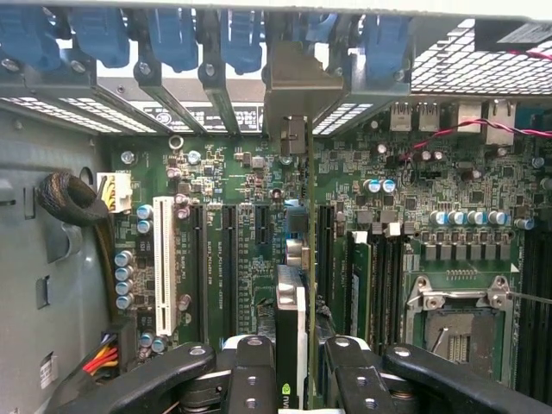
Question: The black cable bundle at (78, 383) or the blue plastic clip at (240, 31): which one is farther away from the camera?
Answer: The black cable bundle.

